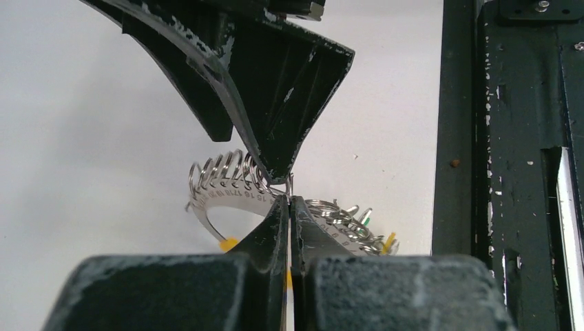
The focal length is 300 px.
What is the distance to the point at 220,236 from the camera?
24.7 centimetres

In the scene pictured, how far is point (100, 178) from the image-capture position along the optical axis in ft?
1.03

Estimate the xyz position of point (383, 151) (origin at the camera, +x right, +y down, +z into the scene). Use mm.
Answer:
(81, -15, 271)

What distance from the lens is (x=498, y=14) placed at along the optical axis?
30.1 centimetres

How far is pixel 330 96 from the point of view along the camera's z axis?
0.15 m

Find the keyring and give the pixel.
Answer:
(224, 181)

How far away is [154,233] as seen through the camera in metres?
0.28

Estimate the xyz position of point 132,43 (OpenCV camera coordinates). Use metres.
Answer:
(-0.214, -0.165, 0.389)

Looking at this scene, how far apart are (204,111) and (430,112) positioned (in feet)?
0.67

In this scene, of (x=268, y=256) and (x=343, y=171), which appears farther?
(x=343, y=171)

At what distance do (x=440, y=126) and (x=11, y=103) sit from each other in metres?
0.52

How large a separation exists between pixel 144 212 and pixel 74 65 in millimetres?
256

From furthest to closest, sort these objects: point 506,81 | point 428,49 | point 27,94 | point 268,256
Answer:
point 27,94 → point 428,49 → point 506,81 → point 268,256

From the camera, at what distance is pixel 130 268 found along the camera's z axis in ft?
0.11

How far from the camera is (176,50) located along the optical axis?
0.547 ft

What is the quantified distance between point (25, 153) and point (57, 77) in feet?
0.36

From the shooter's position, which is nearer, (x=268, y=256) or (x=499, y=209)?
(x=268, y=256)

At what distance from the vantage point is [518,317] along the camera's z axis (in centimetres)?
20.4
